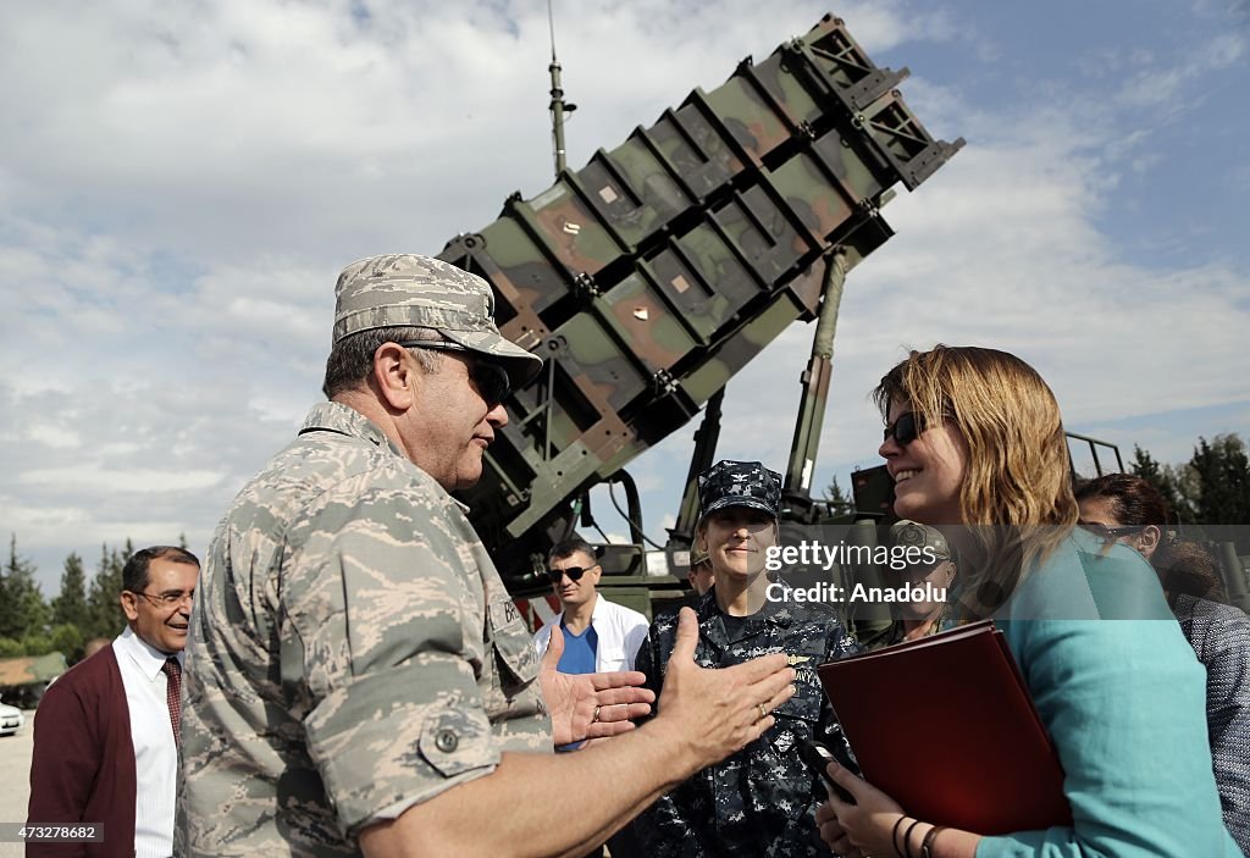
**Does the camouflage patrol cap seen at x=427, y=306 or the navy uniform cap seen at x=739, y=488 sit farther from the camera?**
It's the navy uniform cap.

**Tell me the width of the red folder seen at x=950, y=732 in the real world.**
0.2 m

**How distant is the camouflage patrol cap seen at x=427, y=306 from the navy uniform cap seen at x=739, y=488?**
Somewhere around 1.0 m.

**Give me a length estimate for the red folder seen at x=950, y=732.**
Looks like 0.3 m.

